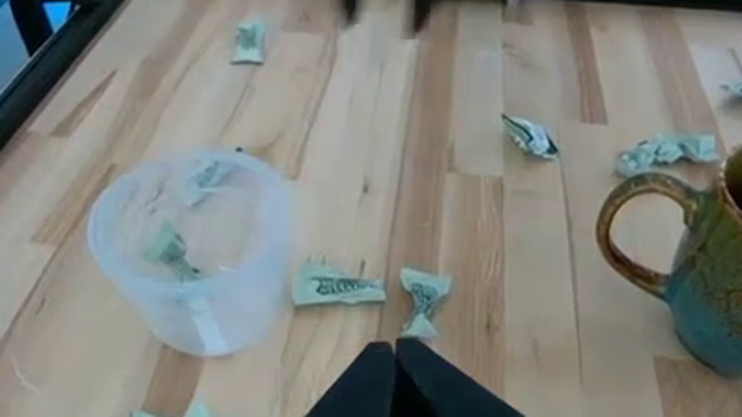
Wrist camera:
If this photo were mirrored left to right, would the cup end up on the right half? yes
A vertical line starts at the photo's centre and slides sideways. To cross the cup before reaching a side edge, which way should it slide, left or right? left
